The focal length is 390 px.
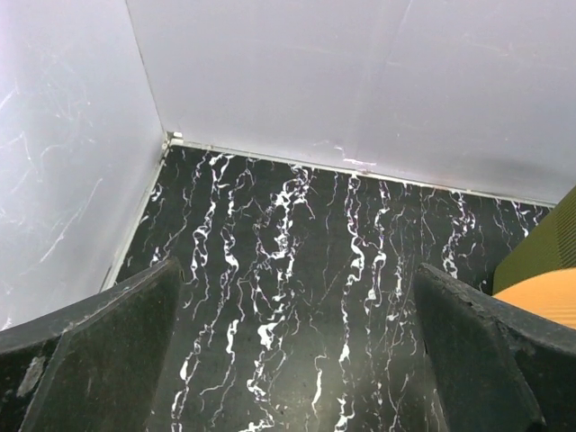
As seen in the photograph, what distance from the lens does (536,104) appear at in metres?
0.627

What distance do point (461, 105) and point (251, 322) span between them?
1.653 ft

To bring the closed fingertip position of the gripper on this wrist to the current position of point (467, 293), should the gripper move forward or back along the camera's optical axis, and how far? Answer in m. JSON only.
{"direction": "back", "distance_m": 0.040}

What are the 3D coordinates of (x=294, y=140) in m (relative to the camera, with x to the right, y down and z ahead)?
(0.014, -0.149, 0.775)

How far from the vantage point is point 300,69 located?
2.125ft

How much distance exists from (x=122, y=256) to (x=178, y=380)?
0.231 m

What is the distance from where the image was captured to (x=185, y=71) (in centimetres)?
68.3

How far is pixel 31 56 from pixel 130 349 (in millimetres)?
453

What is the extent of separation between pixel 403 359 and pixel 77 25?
2.132 ft

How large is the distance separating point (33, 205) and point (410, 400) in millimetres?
573

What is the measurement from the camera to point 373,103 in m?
0.677

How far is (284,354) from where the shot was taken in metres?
0.593

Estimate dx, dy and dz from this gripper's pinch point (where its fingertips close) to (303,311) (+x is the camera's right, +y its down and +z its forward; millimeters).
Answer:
(23, 135, 481)

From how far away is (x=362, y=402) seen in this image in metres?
0.561

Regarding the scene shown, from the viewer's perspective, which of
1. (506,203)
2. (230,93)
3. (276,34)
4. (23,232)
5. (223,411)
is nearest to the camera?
(23,232)

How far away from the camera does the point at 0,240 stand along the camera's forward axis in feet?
1.406

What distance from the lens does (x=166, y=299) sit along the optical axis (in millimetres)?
133

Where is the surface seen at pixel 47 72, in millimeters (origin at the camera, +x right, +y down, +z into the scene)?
(-277, -166, 455)

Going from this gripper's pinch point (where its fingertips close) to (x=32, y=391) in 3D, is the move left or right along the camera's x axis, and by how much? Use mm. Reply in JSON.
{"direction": "left", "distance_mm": 46}

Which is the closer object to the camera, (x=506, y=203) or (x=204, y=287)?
(x=204, y=287)

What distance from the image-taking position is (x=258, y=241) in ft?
2.276

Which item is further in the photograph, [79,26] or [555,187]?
[555,187]

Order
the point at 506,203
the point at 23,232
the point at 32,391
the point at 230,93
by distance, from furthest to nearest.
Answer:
the point at 506,203 → the point at 230,93 → the point at 23,232 → the point at 32,391

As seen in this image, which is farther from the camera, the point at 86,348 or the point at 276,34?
the point at 276,34

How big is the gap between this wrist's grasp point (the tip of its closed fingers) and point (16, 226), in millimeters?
432

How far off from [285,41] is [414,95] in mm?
233

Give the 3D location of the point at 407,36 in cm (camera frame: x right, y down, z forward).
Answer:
(17.9, -26.9, 57.6)
